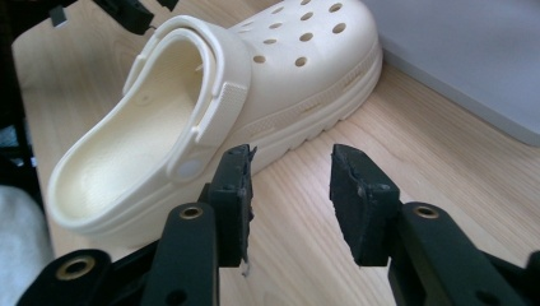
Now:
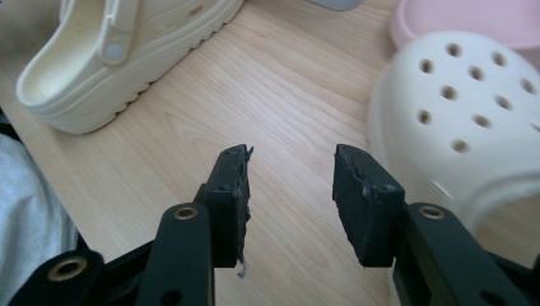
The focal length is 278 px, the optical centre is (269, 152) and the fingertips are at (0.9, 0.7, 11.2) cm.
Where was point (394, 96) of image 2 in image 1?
out of view
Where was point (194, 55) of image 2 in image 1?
[288, 157]
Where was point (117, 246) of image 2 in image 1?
out of view
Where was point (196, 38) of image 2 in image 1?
[299, 139]
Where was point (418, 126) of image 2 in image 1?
out of view
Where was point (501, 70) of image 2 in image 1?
out of view
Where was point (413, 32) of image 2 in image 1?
out of view
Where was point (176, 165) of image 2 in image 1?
out of view
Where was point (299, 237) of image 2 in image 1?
out of view
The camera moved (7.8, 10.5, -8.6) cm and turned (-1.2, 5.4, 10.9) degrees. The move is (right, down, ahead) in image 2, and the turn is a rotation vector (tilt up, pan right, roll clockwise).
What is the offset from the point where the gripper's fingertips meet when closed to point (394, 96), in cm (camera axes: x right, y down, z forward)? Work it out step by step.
Match in image 1: out of view, so can't triangulate
Estimated depth ≈ 17.1 cm
Right of the camera = (x - centre x) · depth / focal length = (394 - 269) · 17.1 / 278 = 7.7 cm
Down from the camera = (y - centre y) · depth / focal length = (96 - 152) · 17.1 / 278 = -3.4 cm
Offset = (right, down, depth) - fingertips = (7.7, -3.4, 17.1) - (0.9, 0.7, 11.2) = (6.8, -4.1, 5.9) cm
If I closed now, would that point be between the fingertips? no
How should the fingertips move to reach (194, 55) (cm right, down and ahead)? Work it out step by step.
Match in image 1: (288, 157)
Lens distortion: small
With the camera's turn undone = (288, 157) rotated by (1.2, -5.4, -10.9) degrees = (262, 150)
Shift in y = 150 - 55 = 95 px
Pixels from centre = 150 - 152 = -2 px
Depth = (focal length · move down - pixels from centre · move ahead) / shift = (278 · 10.5 - (-2) · (-8.6)) / 95 = (2919 - 17.2) / 95 = 2901.8 / 95 = 30.5 cm
Right of the camera = (x - centre x) · depth / focal length = (194 - 269) · 30.5 / 278 = -8.2 cm
Down from the camera = (y - centre y) · depth / focal length = (55 - 152) · 30.5 / 278 = -10.6 cm
Offset = (right, down, depth) - fingertips = (-8.2, -10.6, 30.5) - (0.9, 0.7, 11.2) = (-9.1, -11.3, 19.3) cm
If I closed now, would that point be between the fingertips? no
